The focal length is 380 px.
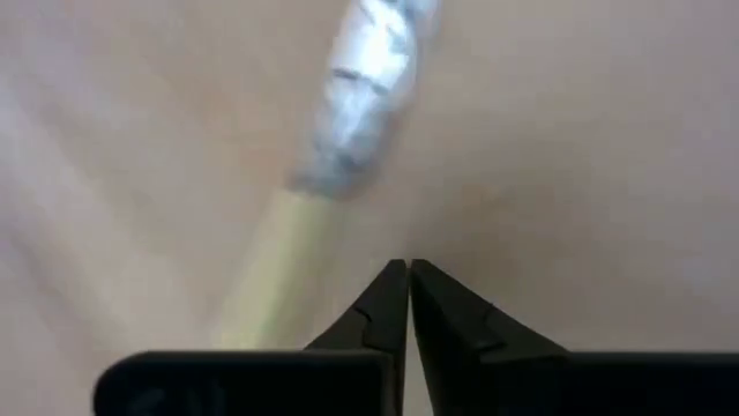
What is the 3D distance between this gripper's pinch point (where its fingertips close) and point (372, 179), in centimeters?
3.0

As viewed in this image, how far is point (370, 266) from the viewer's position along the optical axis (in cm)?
11.6

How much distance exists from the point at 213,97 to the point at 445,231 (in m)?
0.09

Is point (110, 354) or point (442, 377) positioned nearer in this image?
point (442, 377)

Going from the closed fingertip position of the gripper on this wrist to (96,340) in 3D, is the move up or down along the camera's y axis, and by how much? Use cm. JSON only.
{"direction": "down", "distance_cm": 3.4}

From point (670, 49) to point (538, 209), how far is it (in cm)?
5.0

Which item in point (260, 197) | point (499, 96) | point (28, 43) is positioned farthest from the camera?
point (28, 43)

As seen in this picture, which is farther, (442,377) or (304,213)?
(304,213)

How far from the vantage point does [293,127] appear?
119mm

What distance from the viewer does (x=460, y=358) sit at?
2.56 inches

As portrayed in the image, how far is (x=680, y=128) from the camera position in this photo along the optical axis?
0.09 meters

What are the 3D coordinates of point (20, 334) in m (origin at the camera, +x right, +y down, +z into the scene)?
(-0.151, 0.054, 0.160)

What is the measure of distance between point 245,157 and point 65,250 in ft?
0.30

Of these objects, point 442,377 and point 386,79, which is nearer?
point 442,377

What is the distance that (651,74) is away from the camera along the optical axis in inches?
3.64

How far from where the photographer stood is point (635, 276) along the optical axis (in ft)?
0.32

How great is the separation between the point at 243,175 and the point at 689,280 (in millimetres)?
131

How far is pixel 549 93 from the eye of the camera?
0.10 meters

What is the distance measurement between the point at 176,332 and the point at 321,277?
6.3 cm

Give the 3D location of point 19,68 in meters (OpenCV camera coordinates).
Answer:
(-0.141, -0.056, 0.148)

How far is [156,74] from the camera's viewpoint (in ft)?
0.43

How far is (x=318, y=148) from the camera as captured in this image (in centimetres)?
11.8

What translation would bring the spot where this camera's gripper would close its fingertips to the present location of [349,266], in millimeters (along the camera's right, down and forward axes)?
(-17, -1, 9)

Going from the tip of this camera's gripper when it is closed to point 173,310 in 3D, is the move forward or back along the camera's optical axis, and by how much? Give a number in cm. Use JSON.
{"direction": "forward", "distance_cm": 2.8}

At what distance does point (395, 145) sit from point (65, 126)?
132 millimetres

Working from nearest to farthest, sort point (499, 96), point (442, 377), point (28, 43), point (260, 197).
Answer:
point (442, 377)
point (499, 96)
point (260, 197)
point (28, 43)

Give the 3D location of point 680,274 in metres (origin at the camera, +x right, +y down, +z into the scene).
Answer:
(0.079, 0.017, 0.094)
